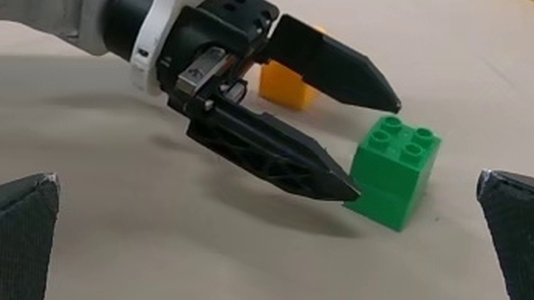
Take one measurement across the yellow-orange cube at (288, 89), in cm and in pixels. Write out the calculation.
True span ≈ 3.4 cm
Edges: (259, 75), (312, 101)
Apparent span = sqrt((312 - 259)^2 + (101 - 75)^2) = 59 px
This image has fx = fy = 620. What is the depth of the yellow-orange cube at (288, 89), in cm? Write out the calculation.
Distance = focal length * true span / apparent span = 620 * 3.4 / 59 = 35.7 cm
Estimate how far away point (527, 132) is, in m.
0.366
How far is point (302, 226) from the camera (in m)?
0.278
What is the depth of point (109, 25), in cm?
28.6
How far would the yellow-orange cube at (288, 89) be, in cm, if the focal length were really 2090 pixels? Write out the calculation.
Distance = focal length * true span / apparent span = 2090 * 3.4 / 59 = 120.4 cm
